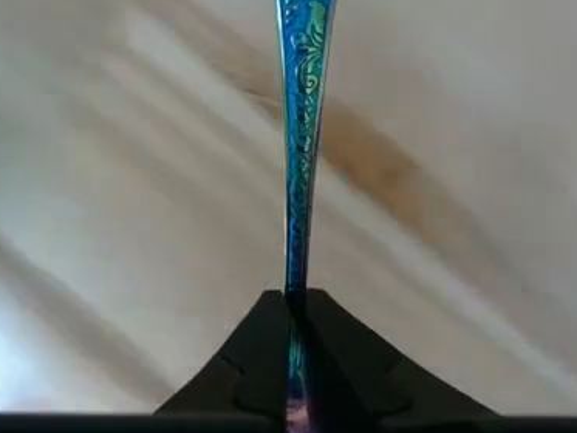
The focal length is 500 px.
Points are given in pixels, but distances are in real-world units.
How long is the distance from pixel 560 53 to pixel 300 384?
9.5 cm

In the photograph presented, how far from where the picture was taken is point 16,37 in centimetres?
13.7

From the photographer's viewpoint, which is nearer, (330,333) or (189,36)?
(330,333)

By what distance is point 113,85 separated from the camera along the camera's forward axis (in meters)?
0.137

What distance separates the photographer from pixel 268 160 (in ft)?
0.449

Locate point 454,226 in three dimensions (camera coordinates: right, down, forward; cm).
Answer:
(4.3, 0.3, 13.5)

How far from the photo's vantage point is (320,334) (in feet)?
0.270

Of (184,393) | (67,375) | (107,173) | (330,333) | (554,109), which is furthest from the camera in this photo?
(67,375)

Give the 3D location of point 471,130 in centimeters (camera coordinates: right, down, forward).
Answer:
(4.5, -2.1, 12.8)

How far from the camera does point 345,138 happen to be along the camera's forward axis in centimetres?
13.2

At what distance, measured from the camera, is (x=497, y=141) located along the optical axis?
0.419ft

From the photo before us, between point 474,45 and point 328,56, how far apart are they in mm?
34

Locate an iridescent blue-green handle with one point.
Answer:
(302, 116)

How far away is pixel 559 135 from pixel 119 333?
138mm

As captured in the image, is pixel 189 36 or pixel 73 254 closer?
pixel 189 36

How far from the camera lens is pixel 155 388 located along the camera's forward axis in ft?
0.538

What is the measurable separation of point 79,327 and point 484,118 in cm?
13.7

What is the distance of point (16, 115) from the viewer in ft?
0.471
